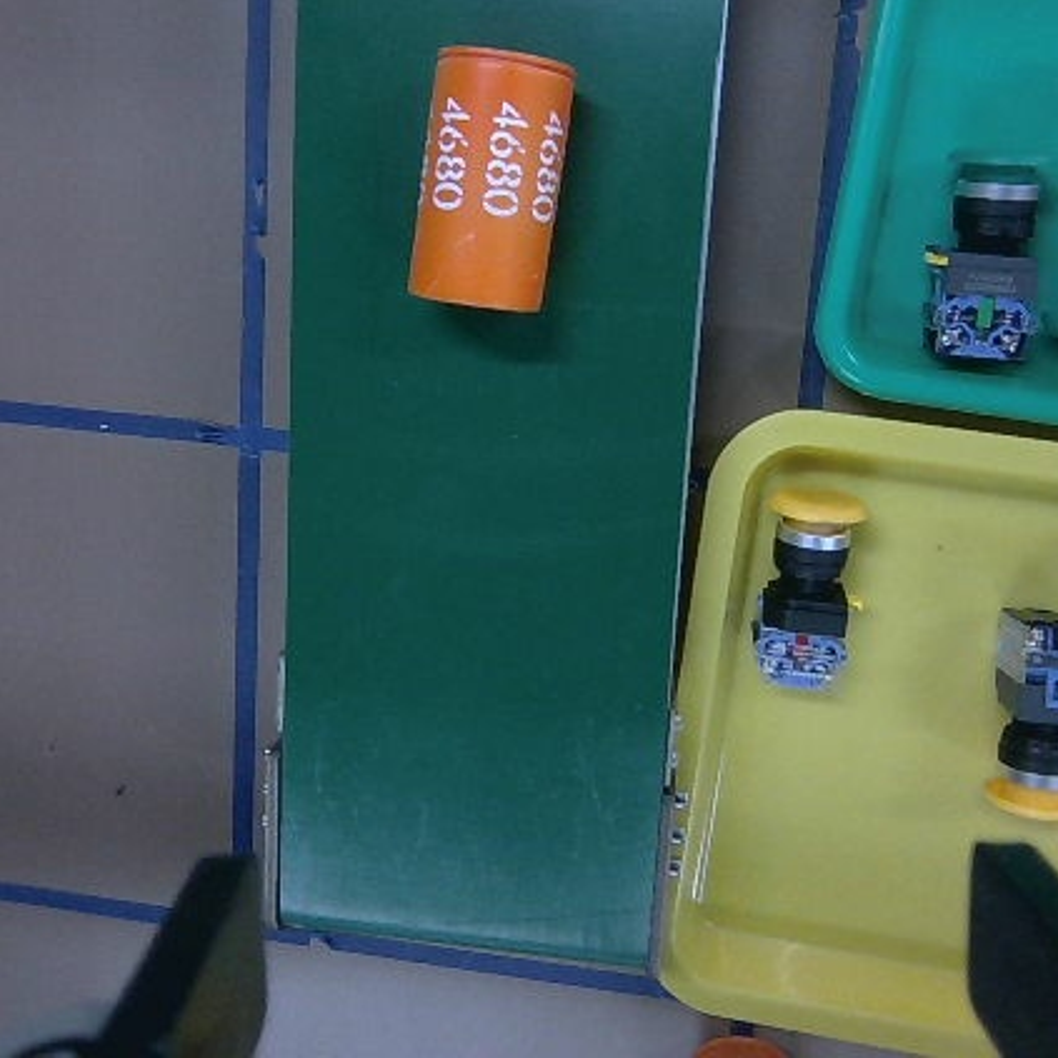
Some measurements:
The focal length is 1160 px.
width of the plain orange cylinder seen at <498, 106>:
4 centimeters
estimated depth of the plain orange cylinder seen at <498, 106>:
37 centimeters
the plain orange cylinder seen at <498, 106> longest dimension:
8 centimeters
